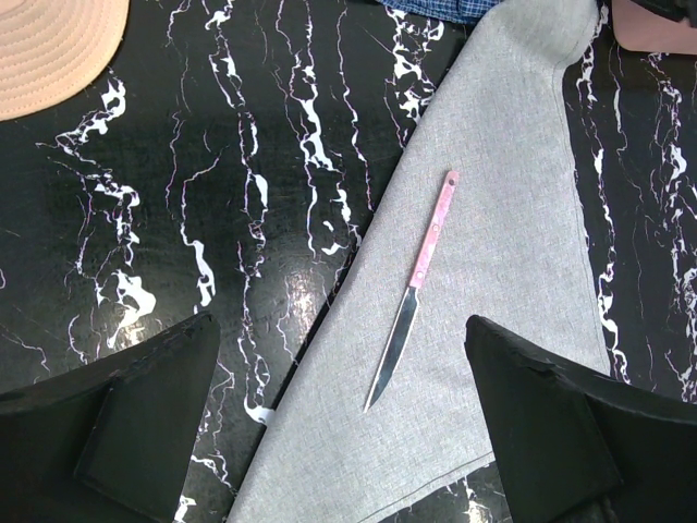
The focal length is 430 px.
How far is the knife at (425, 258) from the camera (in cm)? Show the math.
True size ≈ 22.9 cm
Edge pixels: (375, 402), (456, 172)
Apparent size = √((456 - 375)² + (402 - 172)²) = 244 px
Depth = focal length × true size / apparent size = 430 × 22.9 / 244 = 40.4 cm
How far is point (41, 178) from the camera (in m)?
0.302
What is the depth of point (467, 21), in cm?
40.5
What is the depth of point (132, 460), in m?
0.087
